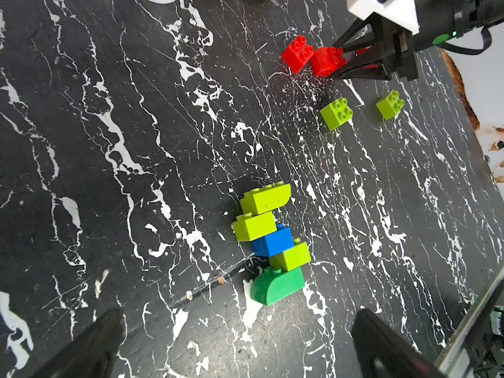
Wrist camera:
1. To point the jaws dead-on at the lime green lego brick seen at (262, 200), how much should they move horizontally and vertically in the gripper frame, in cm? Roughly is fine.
right: 2 centimetres, then down: 3 centimetres
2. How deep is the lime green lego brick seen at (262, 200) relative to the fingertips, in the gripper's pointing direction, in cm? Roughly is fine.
14 centimetres
